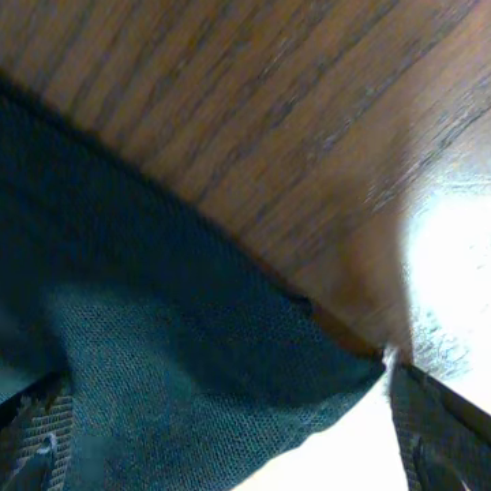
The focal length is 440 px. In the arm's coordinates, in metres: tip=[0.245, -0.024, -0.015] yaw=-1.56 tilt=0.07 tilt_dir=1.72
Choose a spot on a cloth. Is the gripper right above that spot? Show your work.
Cloth: at (206, 368)
Spot straight below the gripper: (230, 400)
Offset right in the picture ~ -0.005 m
Offset up in the picture ~ 0.008 m
Picture right, in the arm's axes = (cos(yaw), sin(yaw)) = (cos(-1.56), sin(-1.56)) = (0.011, -1.000)
Picture up, in the arm's axes = (-sin(yaw), cos(yaw)) = (1.000, 0.011)
Move = offset right * picture right + offset up * picture up = -0.005 * (0.011, -1.000) + 0.008 * (1.000, 0.011) = (0.008, 0.005) m
New position = tip + move = (0.245, -0.024) + (0.008, 0.005) = (0.253, -0.019) m
Length of the move = sqrt(0.008**2 + 0.005**2) = 0.009 m
Lined up (within 0.02 m)? 0.009 < 0.02, so yes
